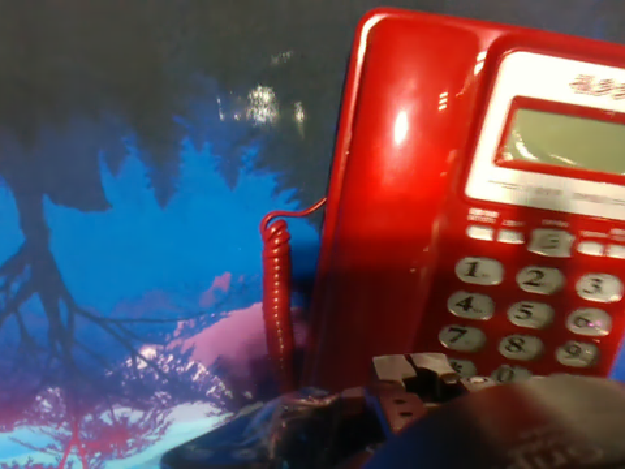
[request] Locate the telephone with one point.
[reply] x=507, y=223
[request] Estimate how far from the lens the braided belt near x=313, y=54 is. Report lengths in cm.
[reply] not in frame
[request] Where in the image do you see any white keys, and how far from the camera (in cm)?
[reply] x=529, y=313, 29.8cm
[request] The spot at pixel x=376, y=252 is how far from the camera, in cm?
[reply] ~29.1cm
